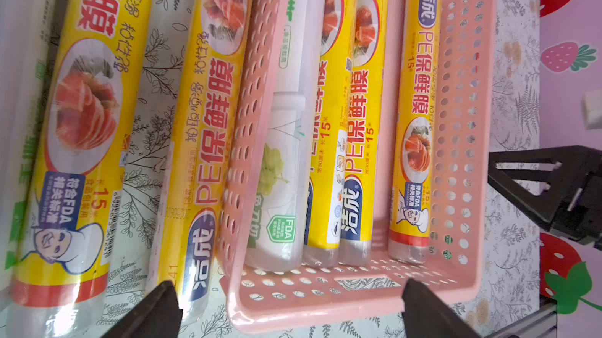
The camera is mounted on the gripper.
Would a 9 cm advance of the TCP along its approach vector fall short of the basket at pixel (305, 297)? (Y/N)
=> N
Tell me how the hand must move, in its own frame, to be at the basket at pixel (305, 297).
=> 0.6 cm to the right / 6.6 cm down / 4.1 cm forward
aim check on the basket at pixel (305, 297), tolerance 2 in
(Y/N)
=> N
